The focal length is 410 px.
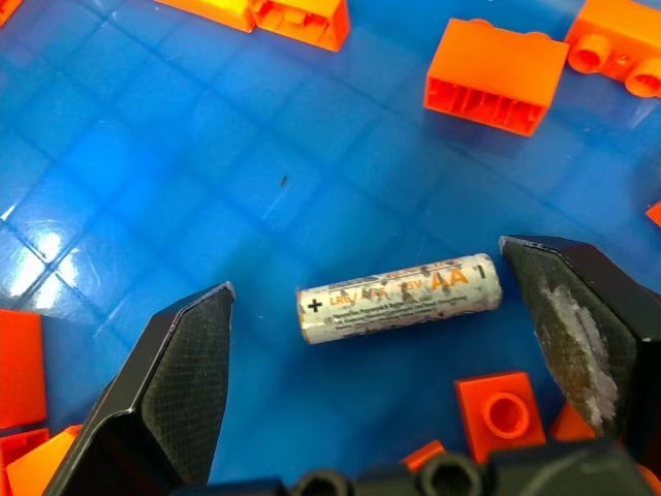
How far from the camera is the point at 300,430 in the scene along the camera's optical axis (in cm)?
10.5

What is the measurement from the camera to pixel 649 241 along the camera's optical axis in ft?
0.354

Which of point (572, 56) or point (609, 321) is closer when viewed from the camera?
point (609, 321)

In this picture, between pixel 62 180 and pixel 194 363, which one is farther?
pixel 62 180

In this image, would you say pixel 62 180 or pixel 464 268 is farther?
pixel 62 180

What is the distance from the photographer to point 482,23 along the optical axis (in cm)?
10.9

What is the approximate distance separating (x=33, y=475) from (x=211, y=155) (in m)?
0.098

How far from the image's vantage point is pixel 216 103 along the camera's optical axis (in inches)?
5.36

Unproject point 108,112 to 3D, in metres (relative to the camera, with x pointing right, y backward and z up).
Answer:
(-0.076, -0.142, 0.048)

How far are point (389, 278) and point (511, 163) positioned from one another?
0.168 feet

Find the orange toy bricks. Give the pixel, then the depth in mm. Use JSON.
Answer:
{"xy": [489, 75], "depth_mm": 105}

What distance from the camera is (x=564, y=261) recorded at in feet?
0.249

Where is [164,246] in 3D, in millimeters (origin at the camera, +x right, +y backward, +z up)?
(-50, -126, 0)

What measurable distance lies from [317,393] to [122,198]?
0.287ft

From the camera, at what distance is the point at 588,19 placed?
10.8cm

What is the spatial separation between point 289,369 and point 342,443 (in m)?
0.023

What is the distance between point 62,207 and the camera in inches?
5.29

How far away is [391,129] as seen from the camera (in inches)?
4.92
